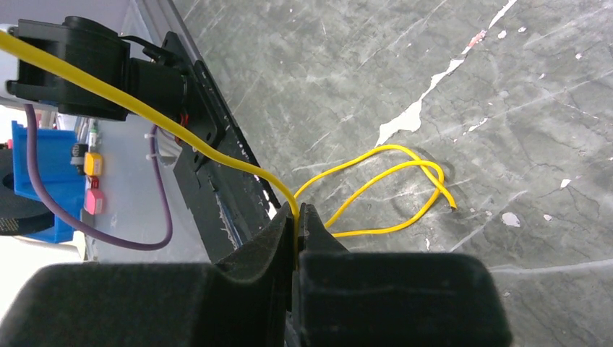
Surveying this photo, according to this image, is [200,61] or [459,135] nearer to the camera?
[459,135]

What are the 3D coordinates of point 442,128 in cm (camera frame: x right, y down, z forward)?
(7.7, -2.6, 18.3)

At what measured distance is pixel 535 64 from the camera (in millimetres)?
154

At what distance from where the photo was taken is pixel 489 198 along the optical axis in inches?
6.53

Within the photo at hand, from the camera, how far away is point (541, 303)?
0.490 feet

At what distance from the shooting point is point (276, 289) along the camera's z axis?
72 millimetres

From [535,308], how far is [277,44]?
265 mm

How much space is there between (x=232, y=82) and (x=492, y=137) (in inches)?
10.08

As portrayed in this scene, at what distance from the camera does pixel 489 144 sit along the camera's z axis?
0.547ft

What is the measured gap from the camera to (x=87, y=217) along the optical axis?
2.142 ft

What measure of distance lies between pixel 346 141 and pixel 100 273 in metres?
0.204

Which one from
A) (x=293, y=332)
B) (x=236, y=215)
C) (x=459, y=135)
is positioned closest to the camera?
(x=293, y=332)

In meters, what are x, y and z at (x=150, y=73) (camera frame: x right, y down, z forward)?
(-0.176, -0.107, 0.340)

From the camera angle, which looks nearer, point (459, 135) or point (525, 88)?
point (525, 88)

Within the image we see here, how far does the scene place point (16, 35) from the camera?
26.4 centimetres

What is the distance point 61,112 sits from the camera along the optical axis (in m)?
0.287

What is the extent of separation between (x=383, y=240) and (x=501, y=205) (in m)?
0.074
